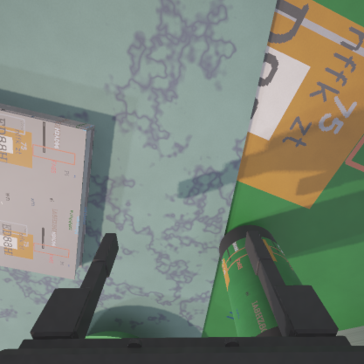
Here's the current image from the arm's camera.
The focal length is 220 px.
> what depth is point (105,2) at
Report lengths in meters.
0.121 m
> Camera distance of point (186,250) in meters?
0.192 m
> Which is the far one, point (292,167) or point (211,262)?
point (211,262)
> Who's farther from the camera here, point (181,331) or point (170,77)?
point (181,331)
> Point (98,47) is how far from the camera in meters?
0.130 m
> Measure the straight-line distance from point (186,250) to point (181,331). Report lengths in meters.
0.106 m
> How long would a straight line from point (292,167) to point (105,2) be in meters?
0.163 m
